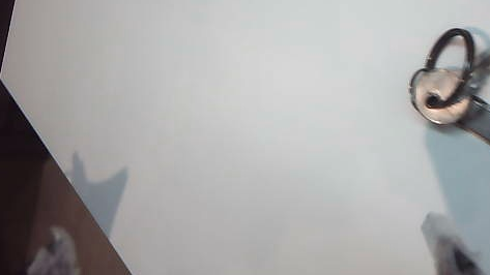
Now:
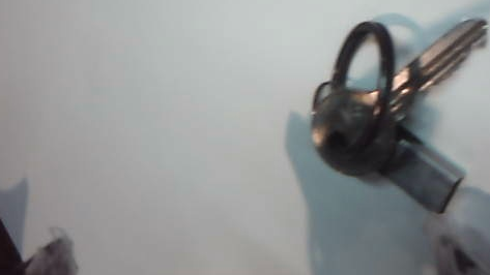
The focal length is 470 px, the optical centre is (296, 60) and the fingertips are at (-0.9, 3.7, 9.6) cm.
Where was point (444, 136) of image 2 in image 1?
out of view
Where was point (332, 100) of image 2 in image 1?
[429, 75]
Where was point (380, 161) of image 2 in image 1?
[461, 114]
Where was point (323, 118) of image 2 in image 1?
[421, 88]
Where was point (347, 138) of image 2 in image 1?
[441, 95]
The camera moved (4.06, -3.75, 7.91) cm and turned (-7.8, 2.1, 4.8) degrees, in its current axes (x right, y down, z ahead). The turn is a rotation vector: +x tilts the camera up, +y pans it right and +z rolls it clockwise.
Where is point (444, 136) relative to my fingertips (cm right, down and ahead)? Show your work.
In image 1: out of view, so can't triangulate
Estimated depth ≈ 12.2 cm
Right of the camera = (x - centre x) × depth / focal length = (444 - 296) × 12.2 / 470 = 3.8 cm
Down from the camera = (y - centre y) × depth / focal length = (136 - 60) × 12.2 / 470 = 2.0 cm
From the fingertips = (right, down, depth) - fingertips = (3.8, 2.0, 12.2) - (-0.9, 3.7, 9.6) = (4.7, -1.7, 2.6) cm
Between the fingers? no
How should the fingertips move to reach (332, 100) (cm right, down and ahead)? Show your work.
In image 1: (429, 75)
Lens distortion: small
Without the rotation = (429, 75) rotated by (7.8, -2.1, -4.8) degrees = (409, 1)
Disparity in y = 1 - 100 = -99 px
Pixels from centre = 1 - 60 = -59 px
Depth = (focal length × move down - pixels from centre × move ahead) / disparity = (470 × (-3.75) - (-59) × 7.91) / (-99) = (-1762.5 - (-466.69)) / (-99) = -1295.81 / (-99) = 13.1 cm
Right of the camera = (x - centre x) × depth / focal length = (332 - 296) × 13.1 / 470 = 1.0 cm
Down from the camera = (y - centre y) × depth / focal length = (100 - 60) × 13.1 / 470 = 1.1 cm
From the fingertips = (right, down, depth) - fingertips = (1.0, 1.1, 13.1) - (-0.9, 3.7, 9.6) = (1.9, -2.6, 3.5) cm
Between the fingers? no
